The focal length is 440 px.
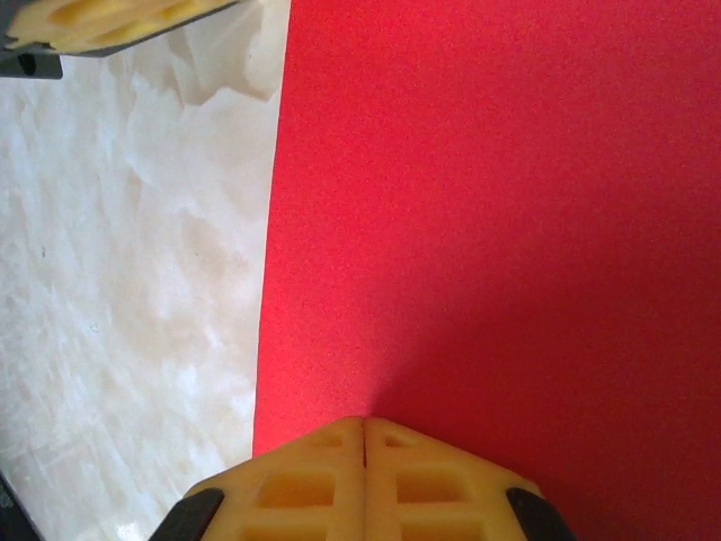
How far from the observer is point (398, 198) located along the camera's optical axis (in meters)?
0.082

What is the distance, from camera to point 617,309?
0.204 feet

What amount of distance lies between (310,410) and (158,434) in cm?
8.5

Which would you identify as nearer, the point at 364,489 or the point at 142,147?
the point at 364,489

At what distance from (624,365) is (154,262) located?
0.431 feet

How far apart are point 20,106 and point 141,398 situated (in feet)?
0.480

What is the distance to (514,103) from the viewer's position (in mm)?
67

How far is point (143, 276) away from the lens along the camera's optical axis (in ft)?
0.486

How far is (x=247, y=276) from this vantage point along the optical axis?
4.46 inches

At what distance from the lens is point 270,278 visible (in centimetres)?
10.7

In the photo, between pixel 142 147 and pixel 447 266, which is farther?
pixel 142 147

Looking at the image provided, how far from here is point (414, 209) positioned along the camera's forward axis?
8.0cm

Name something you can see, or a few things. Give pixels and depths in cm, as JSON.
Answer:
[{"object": "flat paper", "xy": [483, 204], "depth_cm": 7.2}]

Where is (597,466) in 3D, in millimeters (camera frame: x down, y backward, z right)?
(29, -67, 36)

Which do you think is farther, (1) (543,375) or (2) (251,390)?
(2) (251,390)

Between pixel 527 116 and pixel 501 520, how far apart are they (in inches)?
2.23

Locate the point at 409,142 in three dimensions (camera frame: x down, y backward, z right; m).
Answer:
(-0.024, -0.079, 0.009)

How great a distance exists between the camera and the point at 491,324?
7.4cm
